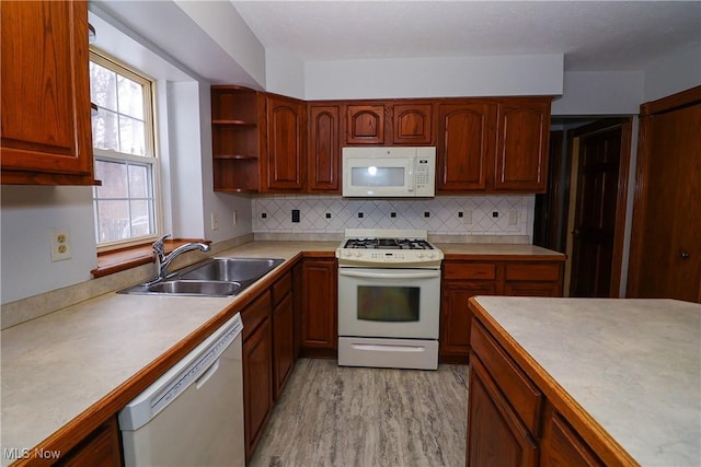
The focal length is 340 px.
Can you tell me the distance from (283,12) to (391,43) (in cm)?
80

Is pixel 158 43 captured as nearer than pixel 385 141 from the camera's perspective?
Yes

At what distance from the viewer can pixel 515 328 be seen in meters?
1.06

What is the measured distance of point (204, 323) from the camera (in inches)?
45.0

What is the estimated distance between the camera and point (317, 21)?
6.96 ft

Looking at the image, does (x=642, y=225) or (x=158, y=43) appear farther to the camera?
(x=642, y=225)

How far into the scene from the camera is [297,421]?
1.99m

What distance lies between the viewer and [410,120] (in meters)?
2.77

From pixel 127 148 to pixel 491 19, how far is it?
2.31 m

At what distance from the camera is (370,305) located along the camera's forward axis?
8.37ft

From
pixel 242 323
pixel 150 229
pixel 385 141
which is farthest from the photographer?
pixel 385 141

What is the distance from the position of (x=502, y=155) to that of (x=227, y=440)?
2633mm

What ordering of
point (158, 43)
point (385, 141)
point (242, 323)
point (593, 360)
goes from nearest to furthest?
point (593, 360) → point (242, 323) → point (158, 43) → point (385, 141)

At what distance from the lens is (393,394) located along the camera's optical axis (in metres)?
2.27

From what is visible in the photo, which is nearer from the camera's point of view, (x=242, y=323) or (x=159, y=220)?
(x=242, y=323)

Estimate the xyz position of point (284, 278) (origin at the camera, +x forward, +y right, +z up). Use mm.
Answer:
(2166, -418, -283)

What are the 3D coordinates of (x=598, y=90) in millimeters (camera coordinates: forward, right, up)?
(2953, 2135, 1235)

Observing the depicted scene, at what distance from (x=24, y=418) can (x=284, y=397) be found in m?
1.74

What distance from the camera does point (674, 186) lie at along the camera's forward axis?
2650 millimetres

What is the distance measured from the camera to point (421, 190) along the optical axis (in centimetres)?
272

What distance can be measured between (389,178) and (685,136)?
2218mm

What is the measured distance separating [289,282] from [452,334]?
51.2 inches

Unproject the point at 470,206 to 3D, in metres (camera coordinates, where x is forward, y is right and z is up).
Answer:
(3.11, 1.09, 0.25)
